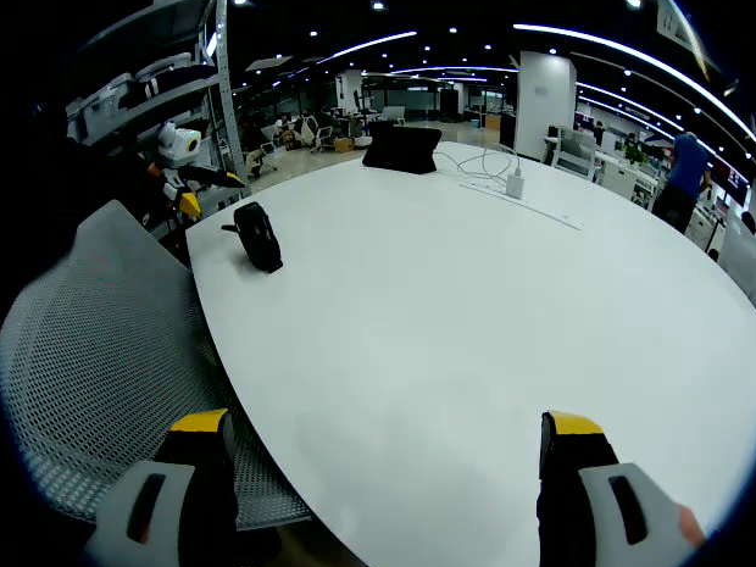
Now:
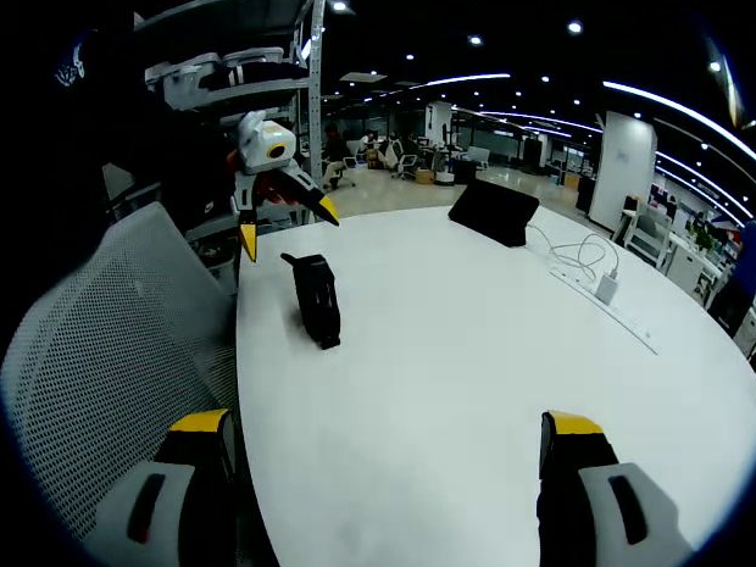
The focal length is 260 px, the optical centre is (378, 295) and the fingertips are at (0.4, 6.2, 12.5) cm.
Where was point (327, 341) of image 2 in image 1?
[272, 267]
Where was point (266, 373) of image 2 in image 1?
[224, 304]
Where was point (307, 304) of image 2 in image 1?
[250, 239]
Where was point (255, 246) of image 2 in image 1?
[198, 209]
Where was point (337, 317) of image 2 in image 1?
[276, 246]
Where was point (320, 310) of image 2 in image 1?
[261, 243]
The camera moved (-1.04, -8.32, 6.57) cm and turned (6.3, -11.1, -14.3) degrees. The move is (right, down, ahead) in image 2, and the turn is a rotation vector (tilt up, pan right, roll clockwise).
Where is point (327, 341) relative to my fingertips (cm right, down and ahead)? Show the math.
Match in image 1: (272, 267)
Lens distortion: too large to triangulate
Depth by eye ≈ 29.9 cm
Right of the camera ≈ -6.1 cm
Down from the camera ≈ 5.4 cm
From the fingertips = (right, down, depth) - fingertips = (-6.1, 5.4, 29.9) - (0.4, 6.2, 12.5) = (-6.5, -0.8, 17.4) cm
Would closing now pinch that exact spot? no
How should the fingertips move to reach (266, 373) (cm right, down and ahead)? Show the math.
Match in image 1: (224, 304)
Lens distortion: too large to triangulate
Depth by eye ≈ 26.5 cm
Right of the camera ≈ -12.7 cm
Down from the camera ≈ 8.9 cm
From the fingertips = (right, down, depth) - fingertips = (-12.7, 8.9, 26.5) - (0.4, 6.2, 12.5) = (-13.1, 2.7, 14.0) cm
Would closing now pinch that exact spot? no
